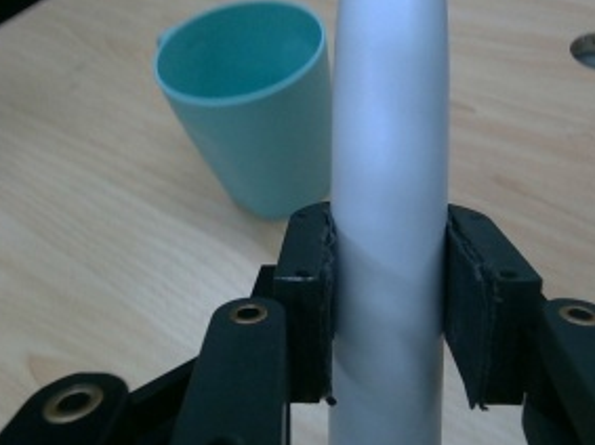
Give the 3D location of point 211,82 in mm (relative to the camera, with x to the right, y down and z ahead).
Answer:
(-49, -81, 270)

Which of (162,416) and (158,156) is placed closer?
(162,416)

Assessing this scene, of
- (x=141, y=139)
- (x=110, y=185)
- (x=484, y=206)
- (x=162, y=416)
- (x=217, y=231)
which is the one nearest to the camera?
(x=162, y=416)

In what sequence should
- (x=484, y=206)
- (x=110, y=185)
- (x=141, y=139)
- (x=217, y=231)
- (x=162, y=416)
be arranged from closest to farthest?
1. (x=162, y=416)
2. (x=484, y=206)
3. (x=217, y=231)
4. (x=110, y=185)
5. (x=141, y=139)

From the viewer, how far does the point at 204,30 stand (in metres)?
0.253

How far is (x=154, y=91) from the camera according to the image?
1.274 feet

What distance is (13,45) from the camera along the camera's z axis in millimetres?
480

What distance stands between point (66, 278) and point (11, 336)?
0.041 m

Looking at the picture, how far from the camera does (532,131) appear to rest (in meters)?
0.285

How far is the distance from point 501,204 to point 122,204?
24.3cm

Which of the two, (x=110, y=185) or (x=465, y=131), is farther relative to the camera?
(x=110, y=185)

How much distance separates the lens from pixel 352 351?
9.1 centimetres

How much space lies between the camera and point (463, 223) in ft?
0.295

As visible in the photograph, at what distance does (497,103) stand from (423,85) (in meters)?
0.258

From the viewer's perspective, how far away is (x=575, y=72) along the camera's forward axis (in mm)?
310

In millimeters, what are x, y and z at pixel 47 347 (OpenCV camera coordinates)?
(-135, 68, 266)

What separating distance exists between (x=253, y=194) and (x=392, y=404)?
186mm

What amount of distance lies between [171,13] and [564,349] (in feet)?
1.598

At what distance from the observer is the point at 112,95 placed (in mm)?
397

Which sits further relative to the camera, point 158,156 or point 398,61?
point 158,156

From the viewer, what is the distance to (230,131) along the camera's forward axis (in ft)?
0.703

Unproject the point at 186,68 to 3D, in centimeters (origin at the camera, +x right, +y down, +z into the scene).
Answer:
(-5.9, -8.4, 25.2)
